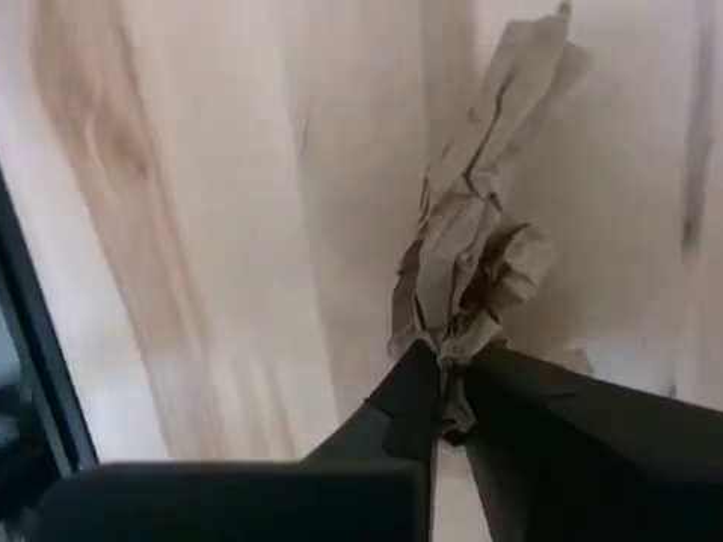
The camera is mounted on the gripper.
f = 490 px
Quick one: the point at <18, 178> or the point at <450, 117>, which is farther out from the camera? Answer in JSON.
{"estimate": "point at <18, 178>"}
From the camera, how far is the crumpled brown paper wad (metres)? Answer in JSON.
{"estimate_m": 0.097}
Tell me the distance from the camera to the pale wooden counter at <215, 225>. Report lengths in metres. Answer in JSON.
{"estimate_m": 0.127}
